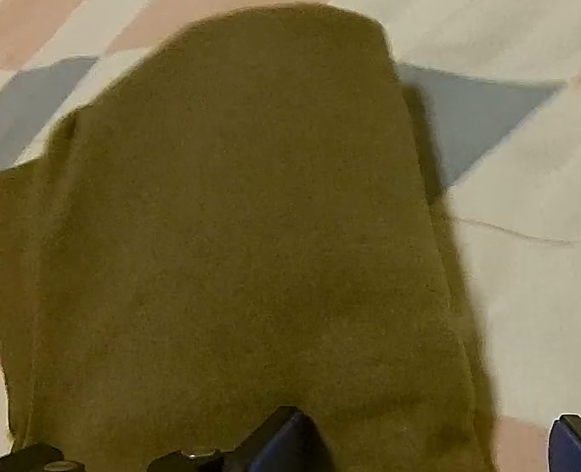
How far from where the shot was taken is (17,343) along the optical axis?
21.7cm

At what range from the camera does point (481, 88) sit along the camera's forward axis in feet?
0.722

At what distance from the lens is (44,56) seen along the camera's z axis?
0.445 m

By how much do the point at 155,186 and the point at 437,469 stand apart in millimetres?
114

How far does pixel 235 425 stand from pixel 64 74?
1.078 ft

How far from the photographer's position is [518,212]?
0.189 meters

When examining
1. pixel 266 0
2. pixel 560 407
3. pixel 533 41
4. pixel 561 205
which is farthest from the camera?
pixel 266 0

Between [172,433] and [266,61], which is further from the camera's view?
[266,61]

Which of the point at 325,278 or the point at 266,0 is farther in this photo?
the point at 266,0

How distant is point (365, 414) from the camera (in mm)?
140

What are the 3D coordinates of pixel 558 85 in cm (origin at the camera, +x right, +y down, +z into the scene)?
(9.1, -5.4, 20.3)

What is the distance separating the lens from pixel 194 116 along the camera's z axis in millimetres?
191

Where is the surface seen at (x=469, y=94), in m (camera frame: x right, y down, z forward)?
(0.064, -0.052, 0.222)

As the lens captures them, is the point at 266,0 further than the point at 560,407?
Yes

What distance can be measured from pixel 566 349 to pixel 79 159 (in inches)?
6.58

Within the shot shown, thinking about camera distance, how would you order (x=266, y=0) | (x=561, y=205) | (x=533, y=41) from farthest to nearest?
(x=266, y=0) → (x=533, y=41) → (x=561, y=205)

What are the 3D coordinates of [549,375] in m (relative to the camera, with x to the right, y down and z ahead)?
(0.067, 0.037, 0.154)

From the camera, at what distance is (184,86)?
19.8 cm

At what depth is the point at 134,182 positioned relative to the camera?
19.4 centimetres

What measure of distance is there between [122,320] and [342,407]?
0.072 meters

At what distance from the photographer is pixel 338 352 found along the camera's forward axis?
148 millimetres

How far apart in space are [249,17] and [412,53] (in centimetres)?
7.7
